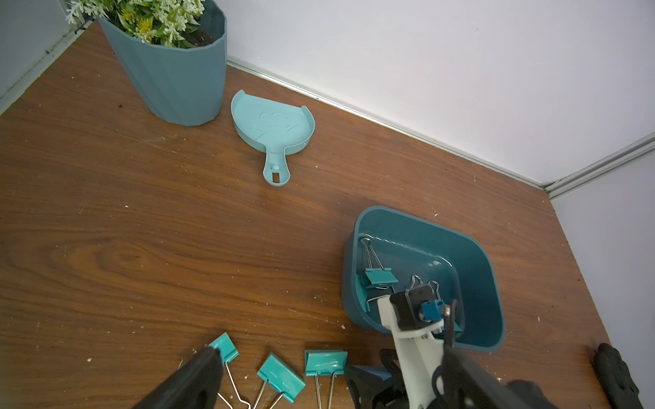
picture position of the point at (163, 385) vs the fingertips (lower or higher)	lower
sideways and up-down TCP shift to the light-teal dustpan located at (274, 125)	96 millimetres to the left; 41 millimetres up
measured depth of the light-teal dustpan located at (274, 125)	410 millimetres
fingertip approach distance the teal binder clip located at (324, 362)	114 millimetres
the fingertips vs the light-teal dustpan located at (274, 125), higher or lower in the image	lower
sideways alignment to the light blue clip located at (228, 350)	108 millimetres to the left
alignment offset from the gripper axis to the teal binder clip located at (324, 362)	4 millimetres to the left; 186 millimetres down
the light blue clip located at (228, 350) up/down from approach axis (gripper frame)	145 millimetres down
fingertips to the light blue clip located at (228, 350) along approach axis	101 millimetres
